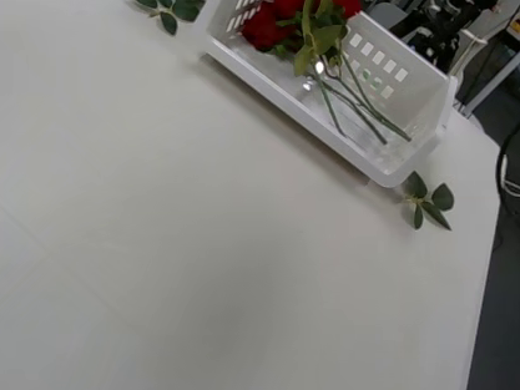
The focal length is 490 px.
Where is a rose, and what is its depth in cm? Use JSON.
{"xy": [263, 31], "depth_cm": 76.3}
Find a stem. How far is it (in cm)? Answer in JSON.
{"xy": [369, 106], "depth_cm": 80.7}
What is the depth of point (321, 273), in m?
0.543
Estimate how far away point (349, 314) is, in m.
0.523
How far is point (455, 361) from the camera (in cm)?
55.6
